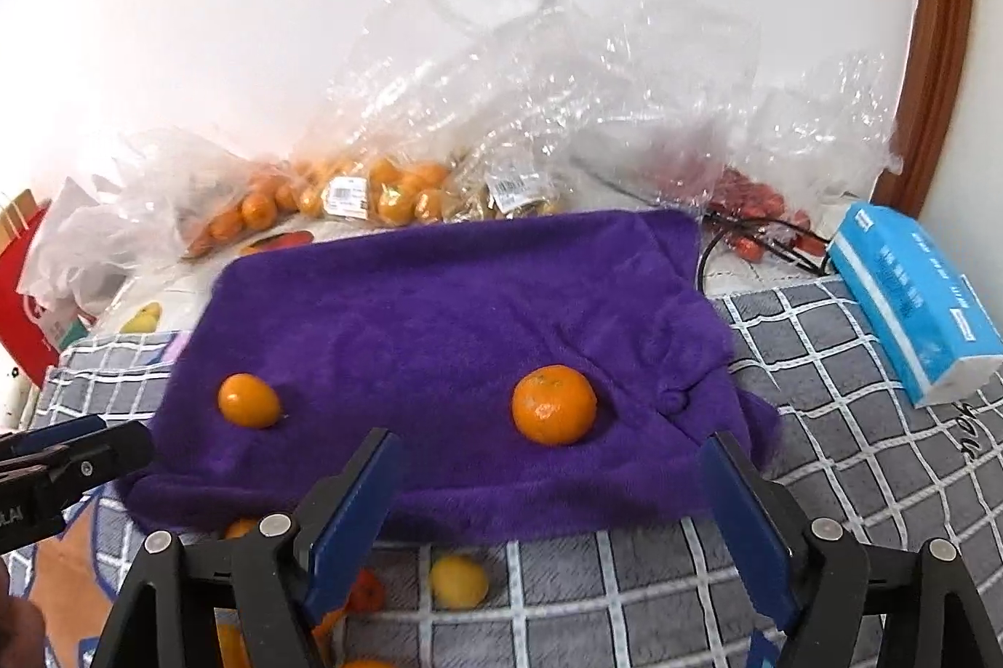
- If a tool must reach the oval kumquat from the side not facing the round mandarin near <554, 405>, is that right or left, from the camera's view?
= left
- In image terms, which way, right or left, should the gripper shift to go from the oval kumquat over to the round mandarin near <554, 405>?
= right
